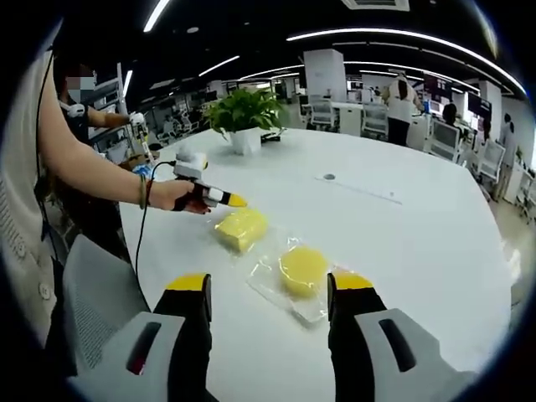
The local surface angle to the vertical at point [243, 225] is 89 deg.
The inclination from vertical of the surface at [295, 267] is 82 deg.
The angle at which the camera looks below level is 34 deg.
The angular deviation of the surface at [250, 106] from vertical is 13 deg.
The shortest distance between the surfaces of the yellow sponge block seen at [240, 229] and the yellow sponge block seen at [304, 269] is 8.7 cm.
